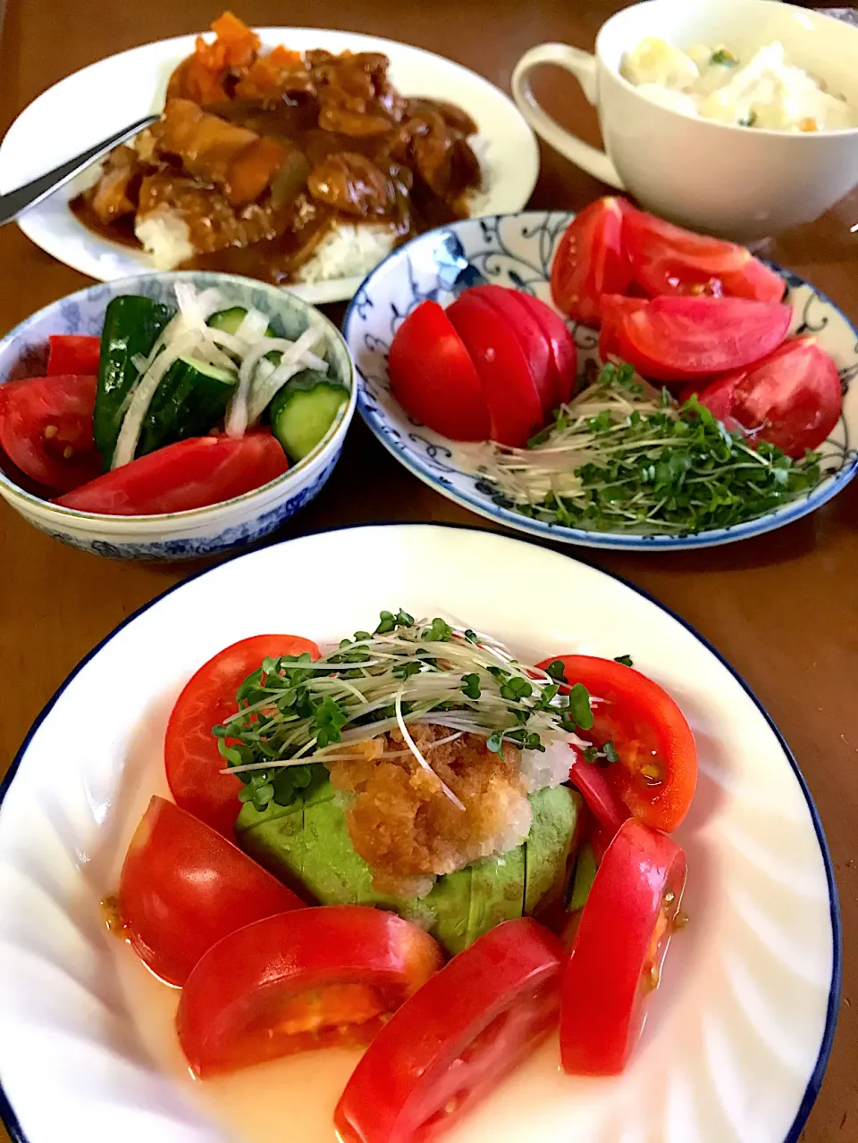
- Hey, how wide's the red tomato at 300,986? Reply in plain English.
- It's about 36 millimetres across.
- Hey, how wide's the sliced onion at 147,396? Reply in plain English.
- It's about 6 millimetres across.
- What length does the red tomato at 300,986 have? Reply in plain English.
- Estimated 71 millimetres.
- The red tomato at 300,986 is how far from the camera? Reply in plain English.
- It's roughly 308 millimetres from the lens.
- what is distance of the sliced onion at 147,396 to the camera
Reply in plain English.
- 400 millimetres or so.
